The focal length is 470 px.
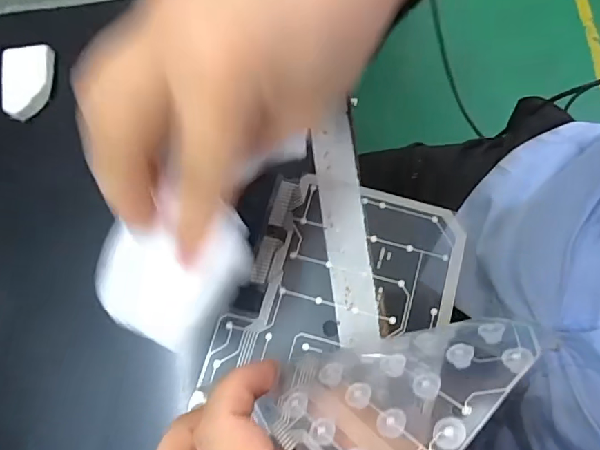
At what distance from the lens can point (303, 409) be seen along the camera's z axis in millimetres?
183

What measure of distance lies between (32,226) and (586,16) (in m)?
1.480

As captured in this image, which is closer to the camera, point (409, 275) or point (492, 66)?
point (409, 275)

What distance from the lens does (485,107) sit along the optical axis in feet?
4.591

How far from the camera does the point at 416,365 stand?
0.583 ft

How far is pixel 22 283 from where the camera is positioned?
260mm

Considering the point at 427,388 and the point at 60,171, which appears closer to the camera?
the point at 427,388

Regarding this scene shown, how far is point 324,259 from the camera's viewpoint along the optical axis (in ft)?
0.782

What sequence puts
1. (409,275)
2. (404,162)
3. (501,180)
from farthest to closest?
(404,162), (501,180), (409,275)

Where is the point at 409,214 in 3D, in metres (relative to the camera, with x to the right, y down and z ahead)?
(0.058, -0.005, 0.241)

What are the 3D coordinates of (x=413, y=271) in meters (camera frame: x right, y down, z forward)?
(0.058, 0.023, 0.231)

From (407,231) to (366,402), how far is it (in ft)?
0.315

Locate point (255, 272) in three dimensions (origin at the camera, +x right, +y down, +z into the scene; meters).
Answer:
(-0.022, 0.024, 0.240)

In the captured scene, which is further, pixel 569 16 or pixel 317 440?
pixel 569 16

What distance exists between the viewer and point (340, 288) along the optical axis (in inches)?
9.21

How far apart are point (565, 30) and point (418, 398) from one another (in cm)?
148.0

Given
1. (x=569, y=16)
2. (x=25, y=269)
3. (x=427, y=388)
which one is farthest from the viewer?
(x=569, y=16)

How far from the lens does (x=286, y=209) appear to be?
9.74 inches

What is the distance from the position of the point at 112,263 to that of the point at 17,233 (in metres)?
0.092

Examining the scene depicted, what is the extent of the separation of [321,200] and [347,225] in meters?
0.020

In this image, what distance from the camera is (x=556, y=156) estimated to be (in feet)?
1.382

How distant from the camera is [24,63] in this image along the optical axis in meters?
0.277

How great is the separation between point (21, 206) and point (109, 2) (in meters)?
0.132
